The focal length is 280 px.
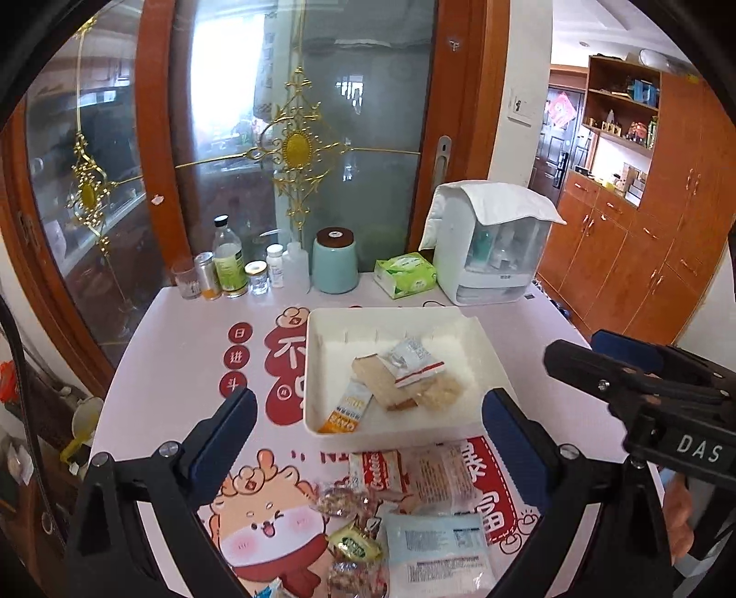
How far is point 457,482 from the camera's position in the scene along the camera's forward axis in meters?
0.31

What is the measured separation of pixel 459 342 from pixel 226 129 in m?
0.68

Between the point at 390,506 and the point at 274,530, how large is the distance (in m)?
0.16

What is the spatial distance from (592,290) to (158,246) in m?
2.38

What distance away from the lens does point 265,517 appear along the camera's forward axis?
290mm

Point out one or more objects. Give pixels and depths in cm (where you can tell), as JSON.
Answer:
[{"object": "light blue packet", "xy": [437, 552]}, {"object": "white sachet", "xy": [414, 359], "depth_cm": 46.3}, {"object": "white tray", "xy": [479, 336], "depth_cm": 48.6}, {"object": "white cloth-covered storage box", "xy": [492, 244], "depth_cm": 57.8}, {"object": "teal canister", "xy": [335, 260], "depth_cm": 60.6}, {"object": "orange oat bar", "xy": [347, 407], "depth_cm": 41.9}]

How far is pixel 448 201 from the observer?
58.9 centimetres

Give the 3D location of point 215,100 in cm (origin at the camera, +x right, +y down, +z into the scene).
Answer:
(-32.1, -45.1, 41.4)

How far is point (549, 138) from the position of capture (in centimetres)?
206.0

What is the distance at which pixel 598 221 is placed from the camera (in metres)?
1.40

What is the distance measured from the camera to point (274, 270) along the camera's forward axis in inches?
24.69

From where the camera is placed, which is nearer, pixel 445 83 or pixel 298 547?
pixel 298 547

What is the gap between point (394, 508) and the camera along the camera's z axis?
30.5cm

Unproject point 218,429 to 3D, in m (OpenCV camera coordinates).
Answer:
(-0.049, 0.039, 0.079)

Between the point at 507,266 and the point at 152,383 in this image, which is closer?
the point at 152,383

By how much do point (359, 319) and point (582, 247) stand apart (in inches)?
78.53

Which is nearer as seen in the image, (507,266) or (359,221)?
(507,266)

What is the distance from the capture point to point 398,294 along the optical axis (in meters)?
0.66
